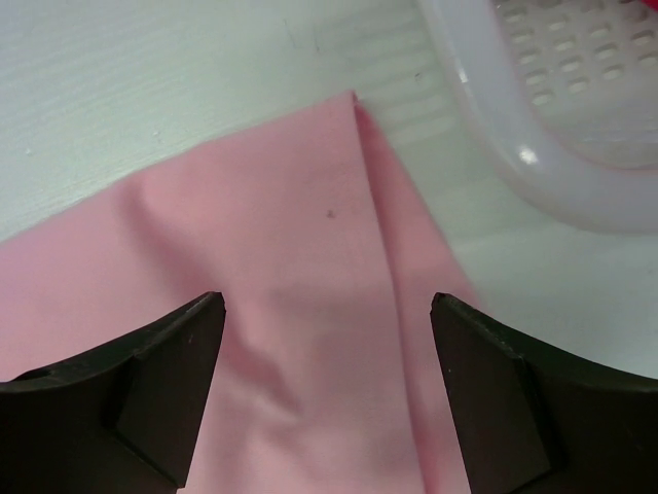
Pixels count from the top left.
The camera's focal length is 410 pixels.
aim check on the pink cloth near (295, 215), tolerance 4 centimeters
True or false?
True

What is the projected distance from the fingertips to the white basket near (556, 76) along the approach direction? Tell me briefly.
Something like 9.1 centimeters.

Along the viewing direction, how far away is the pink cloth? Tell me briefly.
Somewhere near 18.8 centimeters.

